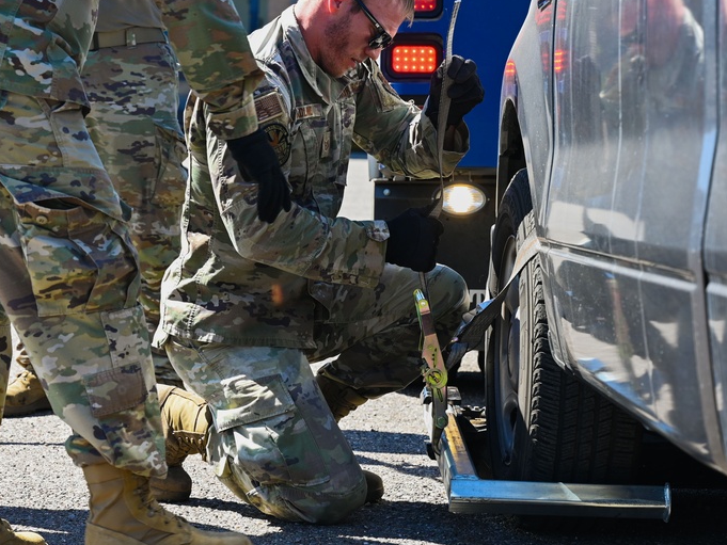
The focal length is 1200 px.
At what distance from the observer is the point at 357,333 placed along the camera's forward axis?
3.23 meters

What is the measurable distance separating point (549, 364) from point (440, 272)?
0.91 metres

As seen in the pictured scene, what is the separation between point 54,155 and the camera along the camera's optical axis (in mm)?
2150

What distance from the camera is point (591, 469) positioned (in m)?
2.50

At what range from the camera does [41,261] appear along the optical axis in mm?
2117

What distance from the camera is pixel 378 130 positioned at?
3.42 metres

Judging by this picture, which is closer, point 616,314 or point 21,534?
point 616,314

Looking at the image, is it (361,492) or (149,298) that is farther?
(149,298)

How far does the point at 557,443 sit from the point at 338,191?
99 cm

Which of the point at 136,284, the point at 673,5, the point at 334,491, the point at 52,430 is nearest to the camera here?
the point at 673,5

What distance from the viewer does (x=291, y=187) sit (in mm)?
2998

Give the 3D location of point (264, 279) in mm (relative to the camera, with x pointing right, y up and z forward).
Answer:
(-247, -19, 2976)

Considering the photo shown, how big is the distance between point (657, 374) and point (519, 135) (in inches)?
54.4

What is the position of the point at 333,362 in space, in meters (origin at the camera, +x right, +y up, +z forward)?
(-0.08, -0.25, 3.33)

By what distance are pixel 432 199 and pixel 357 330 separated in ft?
1.34

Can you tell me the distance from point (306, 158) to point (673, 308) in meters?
1.56

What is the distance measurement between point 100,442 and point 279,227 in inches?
28.6

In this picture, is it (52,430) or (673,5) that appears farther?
(52,430)

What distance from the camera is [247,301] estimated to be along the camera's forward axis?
2.97 m

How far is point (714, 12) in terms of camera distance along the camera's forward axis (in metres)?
1.49

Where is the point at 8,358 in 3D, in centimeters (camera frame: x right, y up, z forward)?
(-73, -18, 243)

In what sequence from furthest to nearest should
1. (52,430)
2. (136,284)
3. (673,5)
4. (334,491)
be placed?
(52,430), (334,491), (136,284), (673,5)

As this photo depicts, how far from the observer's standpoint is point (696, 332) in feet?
4.99
